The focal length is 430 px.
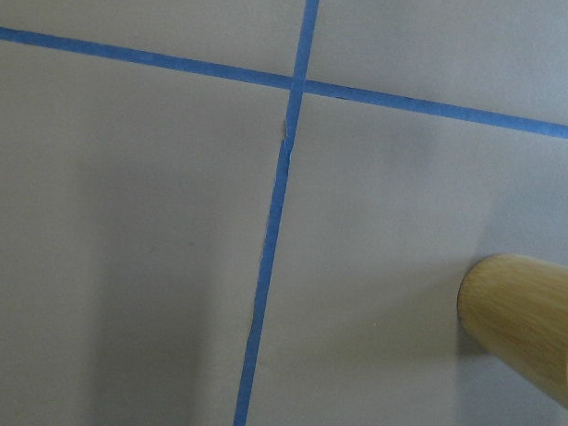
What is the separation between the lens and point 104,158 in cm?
33.8

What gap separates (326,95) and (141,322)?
23.5 centimetres

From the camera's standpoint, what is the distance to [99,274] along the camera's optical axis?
1.127 feet

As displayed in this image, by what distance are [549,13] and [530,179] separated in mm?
134

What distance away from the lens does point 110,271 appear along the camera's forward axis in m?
0.34

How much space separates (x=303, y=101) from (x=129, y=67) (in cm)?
13.9

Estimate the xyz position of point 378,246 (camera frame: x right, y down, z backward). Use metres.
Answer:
(0.076, 0.027, -0.346)

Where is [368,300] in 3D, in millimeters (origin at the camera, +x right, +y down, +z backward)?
(69, 72, -349)

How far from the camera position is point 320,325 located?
349 mm

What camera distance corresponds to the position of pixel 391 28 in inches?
13.23

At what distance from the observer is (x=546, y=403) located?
35.6cm

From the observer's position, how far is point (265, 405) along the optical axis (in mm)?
352

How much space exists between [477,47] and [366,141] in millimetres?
116

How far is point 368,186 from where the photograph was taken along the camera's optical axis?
1.127 ft

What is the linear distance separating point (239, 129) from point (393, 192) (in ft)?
0.44

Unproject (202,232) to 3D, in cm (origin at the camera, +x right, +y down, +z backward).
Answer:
(-6.5, 1.6, -34.3)

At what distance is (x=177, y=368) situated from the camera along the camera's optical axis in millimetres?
349

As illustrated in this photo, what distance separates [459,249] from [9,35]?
0.40 meters
